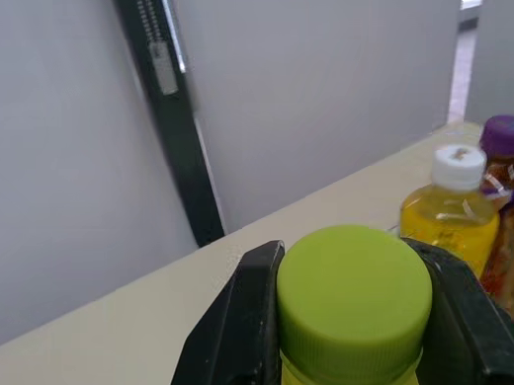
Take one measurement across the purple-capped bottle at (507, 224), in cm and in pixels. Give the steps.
True size ~ 14.5 cm
Opposite edges: (506, 115), (509, 307)
Size in the image = sqrt((509 - 506)**2 + (307 - 115)**2) = 192 px
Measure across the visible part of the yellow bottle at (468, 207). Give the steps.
True size ~ 5.1 cm
Opposite edges: (427, 185), (498, 223)
Size in the image = sqrt((498 - 427)**2 + (223 - 185)**2) = 81 px
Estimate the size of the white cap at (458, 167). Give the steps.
True size ~ 3.0 cm
Opposite edges: (432, 163), (483, 171)
Size in the image = sqrt((483 - 432)**2 + (171 - 163)**2) = 52 px
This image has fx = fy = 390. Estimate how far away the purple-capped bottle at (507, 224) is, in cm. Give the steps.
Depth = focal length * true size / size in the image = 390 * 14.5 / 192 = 29.5 cm
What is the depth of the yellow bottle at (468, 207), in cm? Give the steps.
Depth = focal length * true size / size in the image = 390 * 5.1 / 81 = 24.6 cm
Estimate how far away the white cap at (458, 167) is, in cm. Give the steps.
Depth = focal length * true size / size in the image = 390 * 3.0 / 52 = 22.5 cm
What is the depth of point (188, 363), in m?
0.061
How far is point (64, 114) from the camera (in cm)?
55.8
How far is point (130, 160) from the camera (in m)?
0.647
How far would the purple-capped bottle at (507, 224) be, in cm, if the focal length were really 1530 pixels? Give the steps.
Depth = focal length * true size / size in the image = 1530 * 14.5 / 192 = 115.5 cm
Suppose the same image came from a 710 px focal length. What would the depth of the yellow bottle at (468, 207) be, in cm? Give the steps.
Depth = focal length * true size / size in the image = 710 * 5.1 / 81 = 44.7 cm
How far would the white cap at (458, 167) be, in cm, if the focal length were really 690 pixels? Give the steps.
Depth = focal length * true size / size in the image = 690 * 3.0 / 52 = 39.8 cm
